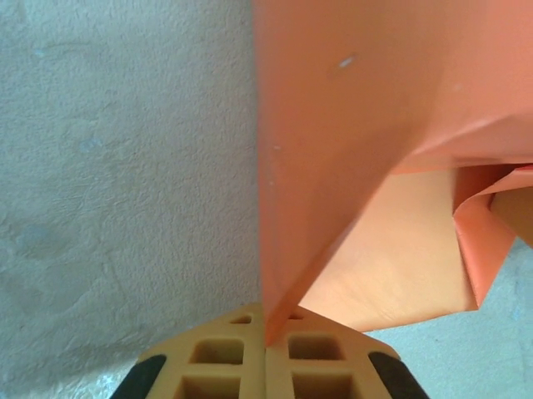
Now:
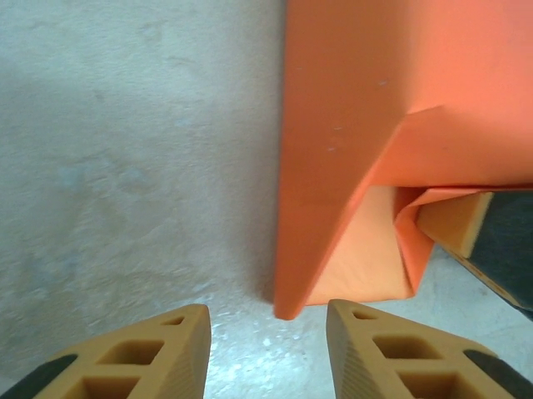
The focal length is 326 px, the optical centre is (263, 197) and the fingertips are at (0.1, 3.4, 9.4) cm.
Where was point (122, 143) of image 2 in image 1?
[5, 196]
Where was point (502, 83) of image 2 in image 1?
out of view
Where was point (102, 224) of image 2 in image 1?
[7, 305]
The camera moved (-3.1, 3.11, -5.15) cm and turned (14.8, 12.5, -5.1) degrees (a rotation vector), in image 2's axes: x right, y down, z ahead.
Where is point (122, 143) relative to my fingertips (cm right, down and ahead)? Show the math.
Same point in image 1: (5, 196)
Lens distortion: small
Without the rotation = (5, 196) rotated by (-14.8, -12.5, 5.1) degrees = (-151, 259)
Disparity in x = -151 - 122 = -273 px
Pixels from centre = -151 - 263 = -414 px
Depth = (focal length * move right - pixels from centre * move ahead) / disparity = (326 * (-3.1) - (-414) * (-5.15)) / (-273) = (-1010.6 - 2132.1) / (-273) = -3142.7 / (-273) = 11.5 cm
Right of the camera = (x - centre x) * depth / focal length = (122 - 263) * 11.5 / 326 = -5.0 cm
Down from the camera = (y - centre y) * depth / focal length = (143 - 197) * 11.5 / 326 = -1.9 cm
Offset = (right, down, depth) - fingertips = (-5.0, -1.9, 11.5) - (0.1, 3.4, 9.4) = (-5.1, -5.3, 2.1) cm
Between the fingers? no
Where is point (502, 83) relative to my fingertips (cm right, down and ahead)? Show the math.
Same point in image 1: out of view, so can't triangulate
Depth by eye: about 9.7 cm
Right of the camera: about 7.3 cm
Down from the camera: about -3.5 cm
Offset = (right, down, depth) - fingertips = (7.3, -3.5, 9.7) - (0.1, 3.4, 9.4) = (7.2, -6.9, 0.3) cm
Between the fingers? no
